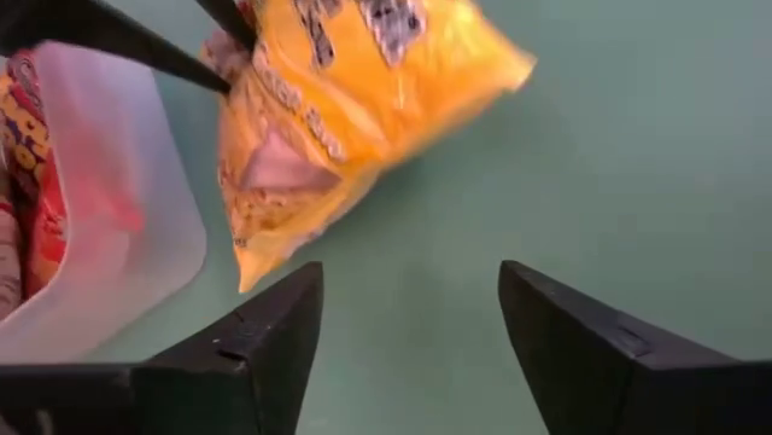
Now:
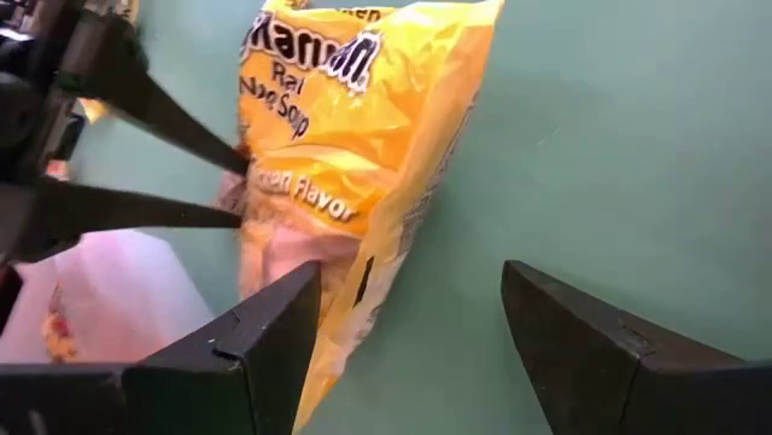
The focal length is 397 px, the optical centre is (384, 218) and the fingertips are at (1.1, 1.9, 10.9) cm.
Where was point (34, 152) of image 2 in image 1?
out of view
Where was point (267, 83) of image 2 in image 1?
out of view
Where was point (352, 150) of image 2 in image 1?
[365, 109]
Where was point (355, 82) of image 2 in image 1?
[389, 53]
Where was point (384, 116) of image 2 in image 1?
[404, 98]
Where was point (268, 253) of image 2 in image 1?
[257, 156]
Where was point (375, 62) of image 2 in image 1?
[414, 48]
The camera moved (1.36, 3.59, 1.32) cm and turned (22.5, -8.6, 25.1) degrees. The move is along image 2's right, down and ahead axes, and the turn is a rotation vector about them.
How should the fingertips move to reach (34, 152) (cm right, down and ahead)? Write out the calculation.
Match in image 1: out of view, so can't triangulate
Depth by eye: about 12.9 cm
Right of the camera = (x - centre x) * depth / focal length = (34 - 384) * 12.9 / 397 = -11.4 cm
Down from the camera = (y - centre y) * depth / focal length = (152 - 218) * 12.9 / 397 = -2.1 cm
Offset = (right, down, depth) - fingertips = (-11.4, -2.1, 12.9) - (1.1, 1.9, 10.9) = (-12.5, -4.0, 2.0) cm
Between the fingers? no
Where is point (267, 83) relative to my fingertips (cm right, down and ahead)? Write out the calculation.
Match in image 1: out of view, so can't triangulate
Depth by eye: about 14.4 cm
Right of the camera = (x - centre x) * depth / focal length = (267 - 384) * 14.4 / 397 = -4.2 cm
Down from the camera = (y - centre y) * depth / focal length = (83 - 218) * 14.4 / 397 = -4.9 cm
Offset = (right, down, depth) - fingertips = (-4.2, -4.9, 14.4) - (1.1, 1.9, 10.9) = (-5.3, -6.8, 3.5) cm
Between the fingers? no
